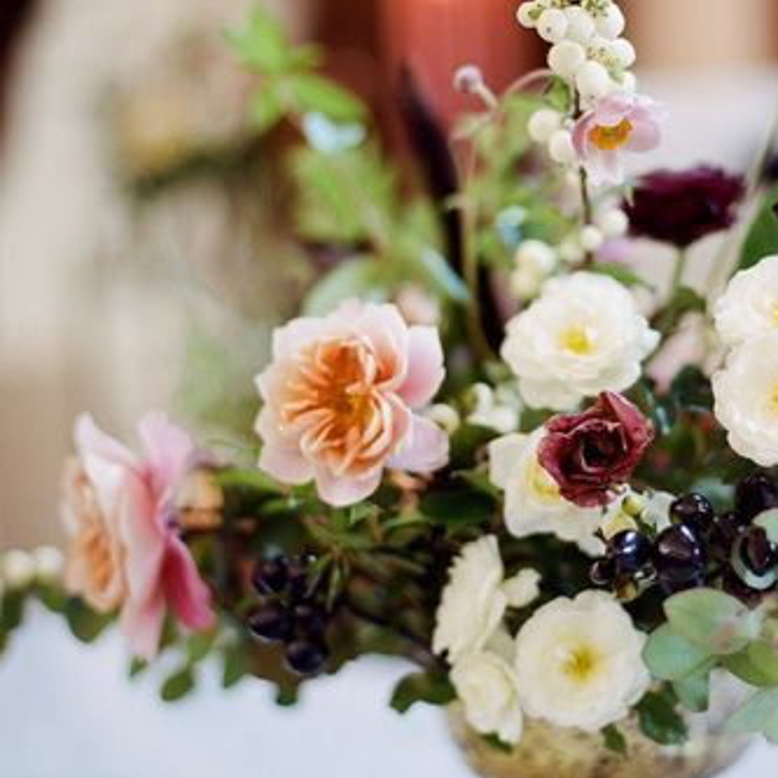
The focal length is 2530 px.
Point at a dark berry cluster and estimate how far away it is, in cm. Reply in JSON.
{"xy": [699, 547], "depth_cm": 115.9}
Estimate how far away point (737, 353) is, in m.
1.166
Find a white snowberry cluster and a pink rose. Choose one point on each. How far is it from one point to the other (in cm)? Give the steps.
White snowberry cluster: at (580, 24), depth: about 115.3 cm
Pink rose: at (132, 531), depth: about 130.7 cm
Offset in the image plane: about 33.6 cm
Depth offset = 130.7 - 115.3 = 15.4 cm
Total distance = sqrt(offset in the image plane^2 + depth offset^2) = sqrt(33.6^2 + 15.4^2) = 37.0 cm
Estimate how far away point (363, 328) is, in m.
1.218
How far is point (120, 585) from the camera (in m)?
1.323
